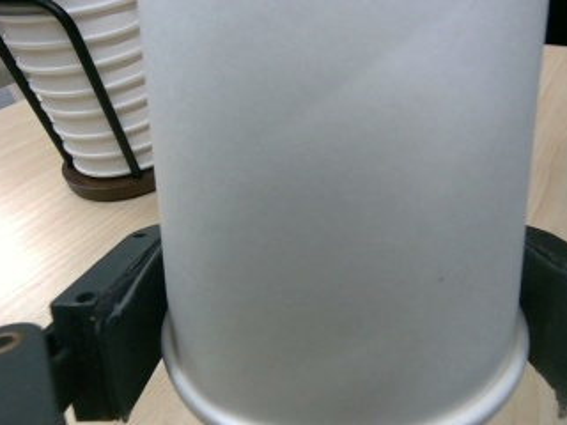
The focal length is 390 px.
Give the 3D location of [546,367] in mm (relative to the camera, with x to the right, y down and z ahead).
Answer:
(52, 31, 73)

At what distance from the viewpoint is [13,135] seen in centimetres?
38.3

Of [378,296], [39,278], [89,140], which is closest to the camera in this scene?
[378,296]

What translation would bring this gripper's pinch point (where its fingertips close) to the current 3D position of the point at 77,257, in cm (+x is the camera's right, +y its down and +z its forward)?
(-14.0, 2.0, 12.6)

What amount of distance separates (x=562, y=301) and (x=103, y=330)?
8.3 cm

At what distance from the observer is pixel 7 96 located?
162.5 cm

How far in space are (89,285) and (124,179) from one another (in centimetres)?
22.0

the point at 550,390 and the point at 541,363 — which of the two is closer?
the point at 541,363

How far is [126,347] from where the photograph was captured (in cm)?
7.2

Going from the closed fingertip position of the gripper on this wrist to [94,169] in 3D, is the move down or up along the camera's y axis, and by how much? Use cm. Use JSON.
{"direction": "up", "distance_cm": 3.8}

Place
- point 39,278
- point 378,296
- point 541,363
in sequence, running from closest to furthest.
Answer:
point 378,296 → point 541,363 → point 39,278

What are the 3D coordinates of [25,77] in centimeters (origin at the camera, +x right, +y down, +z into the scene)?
(-16.3, -8.6, 25.0)

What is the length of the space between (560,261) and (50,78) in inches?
10.41

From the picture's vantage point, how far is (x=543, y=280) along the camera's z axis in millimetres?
74

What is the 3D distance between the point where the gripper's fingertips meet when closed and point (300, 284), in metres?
0.06

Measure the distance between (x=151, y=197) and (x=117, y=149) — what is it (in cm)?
3.9

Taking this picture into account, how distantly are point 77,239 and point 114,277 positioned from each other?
20.4 cm

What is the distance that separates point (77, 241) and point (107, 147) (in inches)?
2.52

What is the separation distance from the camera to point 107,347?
6.7 centimetres

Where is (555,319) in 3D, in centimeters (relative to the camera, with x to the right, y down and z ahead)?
(5.2, 2.1, 7.1)

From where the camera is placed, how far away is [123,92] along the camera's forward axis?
24.3 cm

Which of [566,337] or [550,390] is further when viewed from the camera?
[550,390]

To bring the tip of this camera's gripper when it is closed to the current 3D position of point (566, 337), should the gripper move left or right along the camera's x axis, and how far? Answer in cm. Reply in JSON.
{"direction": "right", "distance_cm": 3.7}

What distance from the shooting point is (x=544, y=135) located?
27.7cm

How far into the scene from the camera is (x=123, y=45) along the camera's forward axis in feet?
0.76

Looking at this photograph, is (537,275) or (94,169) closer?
(537,275)

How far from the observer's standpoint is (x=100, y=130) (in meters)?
0.25
